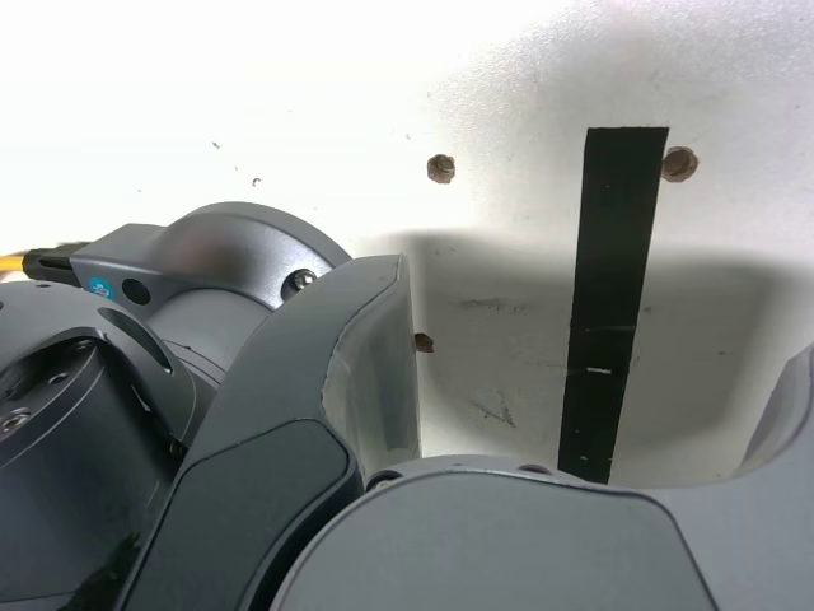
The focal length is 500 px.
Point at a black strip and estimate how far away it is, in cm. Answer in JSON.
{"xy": [623, 158], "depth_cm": 13.3}
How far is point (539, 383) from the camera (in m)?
0.181
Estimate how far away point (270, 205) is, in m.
0.173
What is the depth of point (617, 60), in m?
0.121
